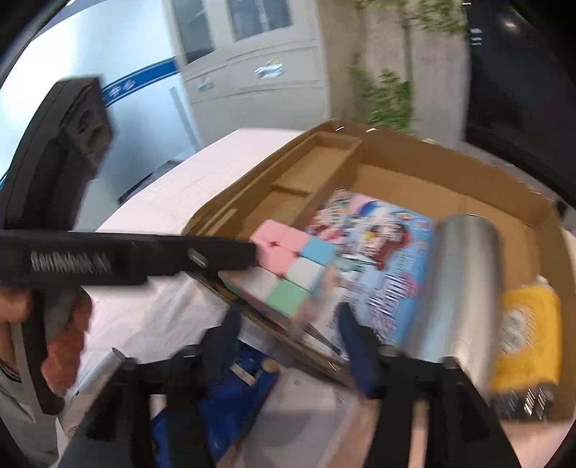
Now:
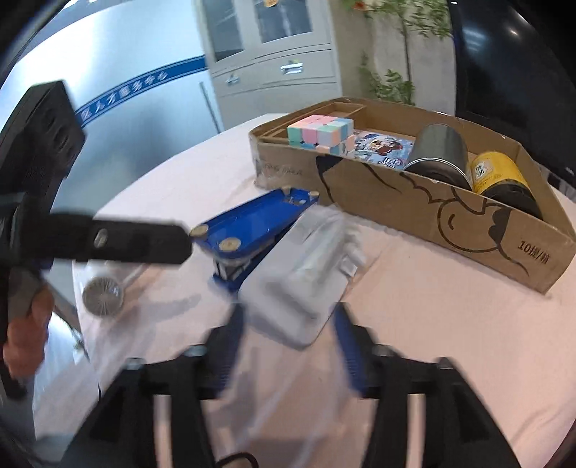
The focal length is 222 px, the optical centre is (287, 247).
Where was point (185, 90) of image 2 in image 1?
[155, 99]
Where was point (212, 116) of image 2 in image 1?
[185, 125]
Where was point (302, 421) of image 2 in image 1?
out of view
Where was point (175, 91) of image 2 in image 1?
[146, 100]
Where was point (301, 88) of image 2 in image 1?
[281, 94]
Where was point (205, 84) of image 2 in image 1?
[177, 90]
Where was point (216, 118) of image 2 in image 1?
[190, 127]
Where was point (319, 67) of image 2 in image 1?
[301, 69]
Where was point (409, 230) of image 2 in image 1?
hidden
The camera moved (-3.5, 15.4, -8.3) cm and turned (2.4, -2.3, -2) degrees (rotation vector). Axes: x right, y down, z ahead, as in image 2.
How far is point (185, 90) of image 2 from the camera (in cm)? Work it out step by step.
Match in image 1: (155, 99)
Lens distortion: too large to triangulate
Depth by eye ≈ 104.2 cm
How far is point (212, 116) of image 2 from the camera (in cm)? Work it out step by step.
Match in image 1: (185, 125)
Lens distortion: too large to triangulate
Depth by eye ≈ 117.8 cm
